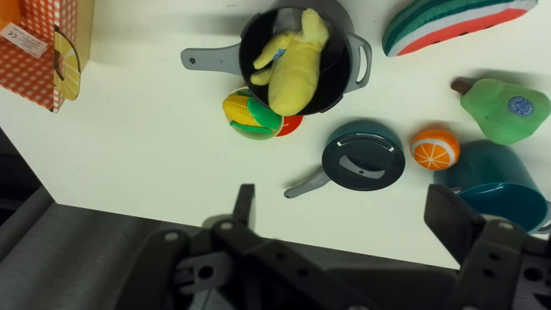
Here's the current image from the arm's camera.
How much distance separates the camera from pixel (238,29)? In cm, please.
I'd say 38.3 cm.
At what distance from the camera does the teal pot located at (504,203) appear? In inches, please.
Looks like 16.3 in.
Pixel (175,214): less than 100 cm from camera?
yep
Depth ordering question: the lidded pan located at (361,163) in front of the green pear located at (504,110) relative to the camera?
nope
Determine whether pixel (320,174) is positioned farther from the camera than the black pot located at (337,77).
yep
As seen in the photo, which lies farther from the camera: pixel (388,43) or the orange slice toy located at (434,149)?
That would be the orange slice toy located at (434,149).
